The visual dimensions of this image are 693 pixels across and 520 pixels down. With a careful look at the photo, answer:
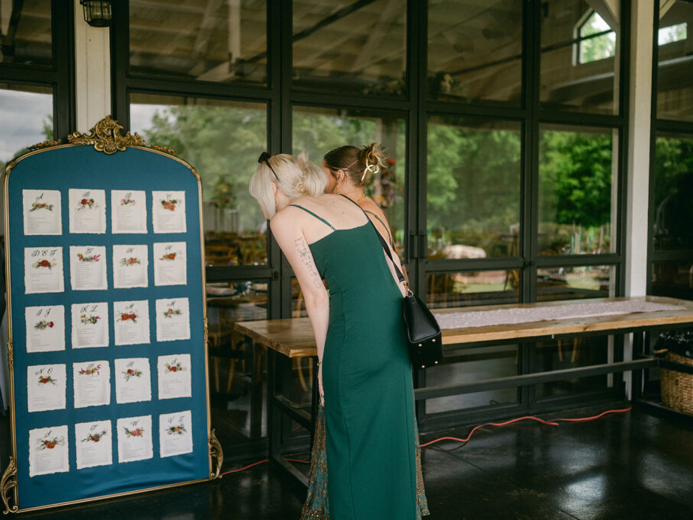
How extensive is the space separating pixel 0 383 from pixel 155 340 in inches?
31.1

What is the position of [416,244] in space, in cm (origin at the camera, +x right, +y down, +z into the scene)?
(49, -11, 448)

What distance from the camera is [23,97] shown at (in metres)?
3.53

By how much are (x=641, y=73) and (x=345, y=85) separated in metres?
4.24

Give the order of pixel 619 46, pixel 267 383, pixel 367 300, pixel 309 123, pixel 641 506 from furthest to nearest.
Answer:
pixel 309 123 > pixel 619 46 > pixel 267 383 > pixel 641 506 > pixel 367 300

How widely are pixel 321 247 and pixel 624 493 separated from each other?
2.30 meters

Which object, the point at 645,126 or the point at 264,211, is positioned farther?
the point at 645,126

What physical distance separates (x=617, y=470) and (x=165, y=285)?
112 inches

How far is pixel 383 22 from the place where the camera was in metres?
4.91

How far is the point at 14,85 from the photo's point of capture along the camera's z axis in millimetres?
3470

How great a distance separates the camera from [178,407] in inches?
139

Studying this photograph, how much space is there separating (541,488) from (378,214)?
180 cm

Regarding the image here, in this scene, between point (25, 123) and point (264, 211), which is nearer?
point (264, 211)

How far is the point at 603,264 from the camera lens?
5.27 m

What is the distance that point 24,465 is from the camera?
3194 millimetres

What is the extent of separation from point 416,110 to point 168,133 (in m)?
6.81

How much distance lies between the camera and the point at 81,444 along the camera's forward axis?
3302 mm

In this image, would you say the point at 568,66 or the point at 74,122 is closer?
the point at 74,122

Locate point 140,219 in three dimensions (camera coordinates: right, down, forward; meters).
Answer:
(-1.10, -0.22, 3.47)

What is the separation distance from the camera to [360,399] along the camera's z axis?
2.48m

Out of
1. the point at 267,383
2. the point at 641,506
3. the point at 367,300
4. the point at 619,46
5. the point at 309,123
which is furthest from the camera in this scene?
the point at 309,123

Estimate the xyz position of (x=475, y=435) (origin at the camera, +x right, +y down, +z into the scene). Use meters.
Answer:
(0.90, 1.22, 4.48)

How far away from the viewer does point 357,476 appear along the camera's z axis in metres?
2.49
